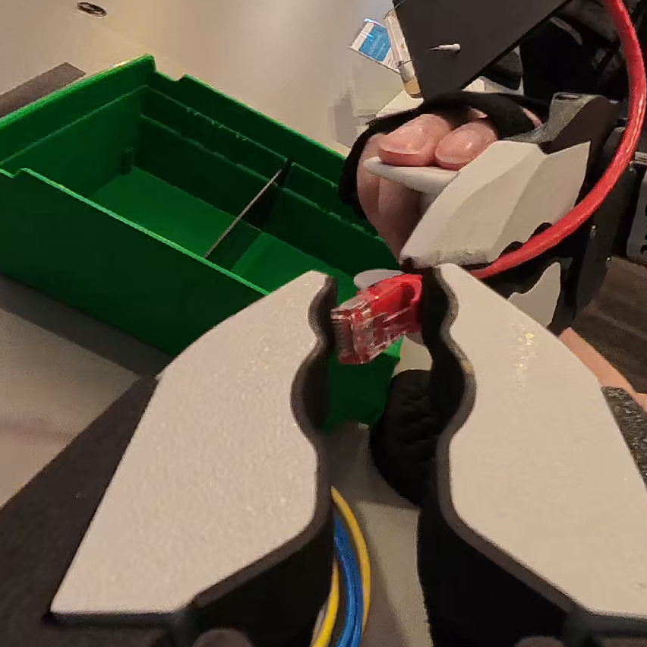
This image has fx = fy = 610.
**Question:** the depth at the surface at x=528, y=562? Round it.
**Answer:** around 0.07 m

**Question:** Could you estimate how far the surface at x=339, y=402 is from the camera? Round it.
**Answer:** around 0.42 m

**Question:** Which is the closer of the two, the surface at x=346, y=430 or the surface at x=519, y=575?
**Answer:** the surface at x=519, y=575

